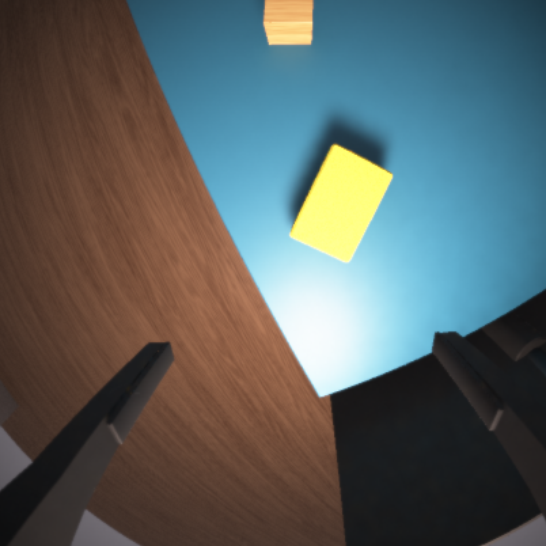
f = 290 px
how far forward along the tool axis is the block at (288, 21) relative to the finger tips

Roughly 17.2 cm.

How do I get my jaws over to the sponge at (340, 203)? Need all three directions.

Travel 3.9 cm right, 3.5 cm up and 19.5 cm forward.

What lateral and vertical jog brings the TCP onto the line toward the block at (288, 21)?

The move is 1.0 cm left and 21.1 cm up.

